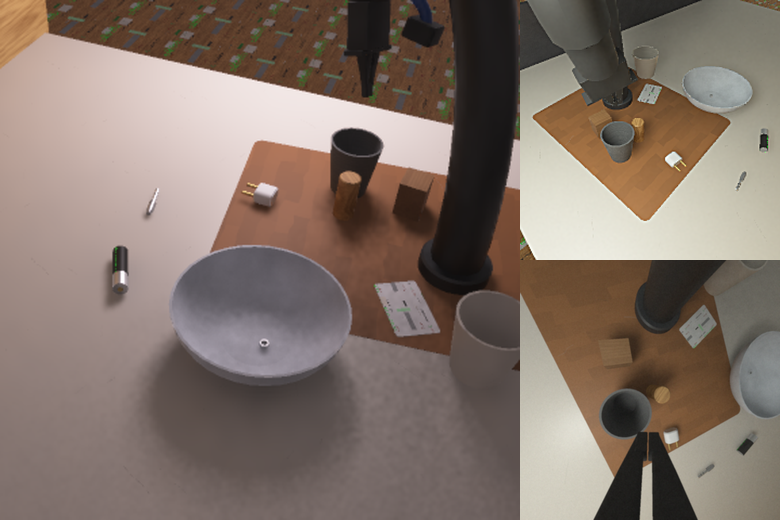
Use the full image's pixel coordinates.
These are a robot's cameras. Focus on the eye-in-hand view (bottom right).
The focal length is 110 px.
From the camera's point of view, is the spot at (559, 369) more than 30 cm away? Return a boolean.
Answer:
false
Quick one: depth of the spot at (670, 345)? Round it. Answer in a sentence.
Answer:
The estimated depth of the spot at (670, 345) from the camera is 24 cm.
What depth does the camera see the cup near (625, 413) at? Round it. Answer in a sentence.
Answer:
The camera sees the cup near (625, 413) at a depth of 23 cm.
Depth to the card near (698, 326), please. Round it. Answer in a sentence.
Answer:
The camera is separated from the card near (698, 326) by 26 cm.
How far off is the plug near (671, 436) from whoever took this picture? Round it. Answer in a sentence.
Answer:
The plug near (671, 436) is at a depth of 24 cm.
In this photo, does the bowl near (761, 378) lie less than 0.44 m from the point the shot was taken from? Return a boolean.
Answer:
true
